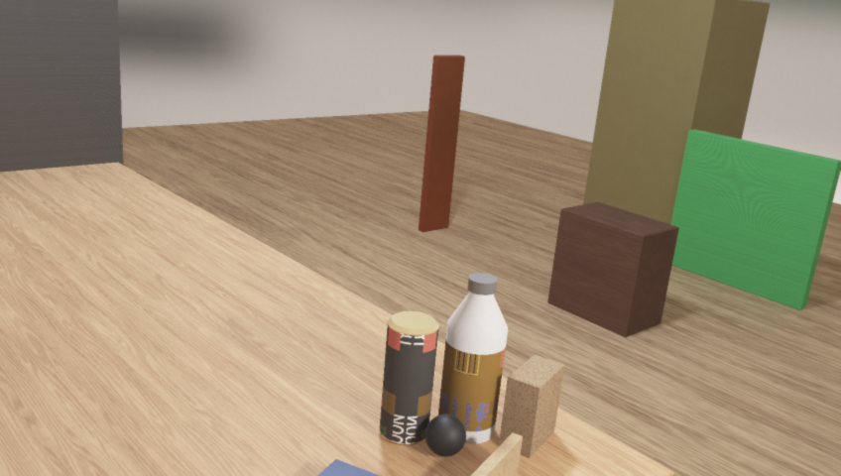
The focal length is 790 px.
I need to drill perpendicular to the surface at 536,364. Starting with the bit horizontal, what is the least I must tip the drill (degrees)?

Roughly 90°

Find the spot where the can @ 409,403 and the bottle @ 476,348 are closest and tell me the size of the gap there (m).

Roughly 0.013 metres

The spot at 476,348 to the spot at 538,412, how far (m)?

Roughly 0.092 metres

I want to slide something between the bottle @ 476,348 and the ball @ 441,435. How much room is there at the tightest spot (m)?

Roughly 0.006 metres

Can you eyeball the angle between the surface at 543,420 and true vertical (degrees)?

Roughly 0°

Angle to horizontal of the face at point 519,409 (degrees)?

Roughly 90°

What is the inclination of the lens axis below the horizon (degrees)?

Roughly 18°

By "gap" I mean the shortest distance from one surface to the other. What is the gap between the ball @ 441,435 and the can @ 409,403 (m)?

Roughly 0.005 metres

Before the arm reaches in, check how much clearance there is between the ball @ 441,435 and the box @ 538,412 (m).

Roughly 0.041 metres

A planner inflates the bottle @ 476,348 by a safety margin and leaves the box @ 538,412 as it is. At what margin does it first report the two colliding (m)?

Roughly 0.013 metres

